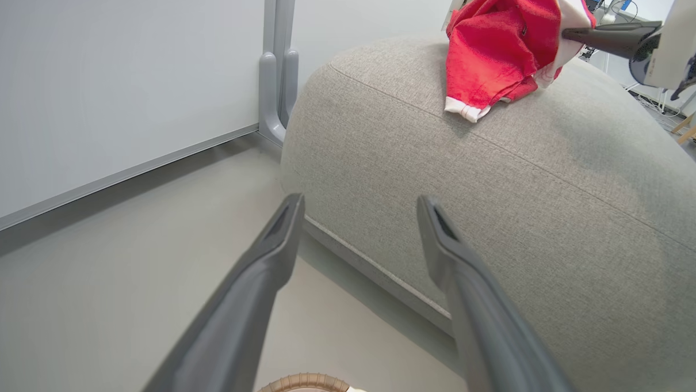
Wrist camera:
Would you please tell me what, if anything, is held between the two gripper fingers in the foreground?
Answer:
The foreground gripper's fingers are open, and nothing is held between them.
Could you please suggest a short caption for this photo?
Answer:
Robot gripper near a padded seat
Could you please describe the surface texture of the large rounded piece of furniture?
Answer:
It has a finely speckled, woven grey fabric with visible seams.
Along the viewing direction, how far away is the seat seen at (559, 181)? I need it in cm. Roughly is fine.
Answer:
Seen from the camera, the seat seen at (559, 181) lies at a depth of 25 cm.
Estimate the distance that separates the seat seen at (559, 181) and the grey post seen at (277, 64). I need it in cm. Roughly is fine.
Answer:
The segment joining the seat seen at (559, 181) and the grey post seen at (277, 64) has a length of 56 cm.
